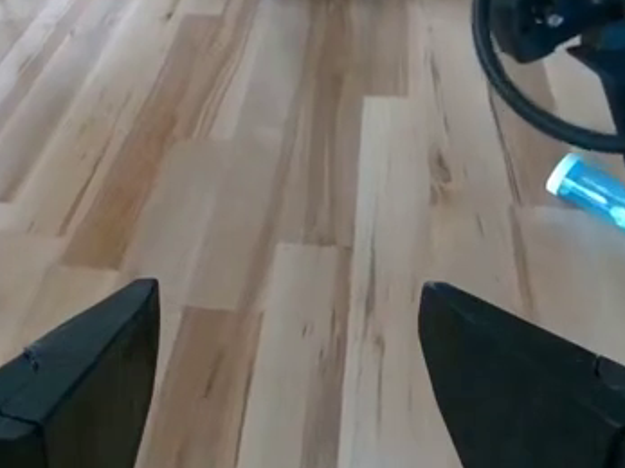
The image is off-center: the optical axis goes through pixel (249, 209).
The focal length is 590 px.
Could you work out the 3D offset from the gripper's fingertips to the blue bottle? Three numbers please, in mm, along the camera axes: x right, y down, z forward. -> (176, -33, 217)
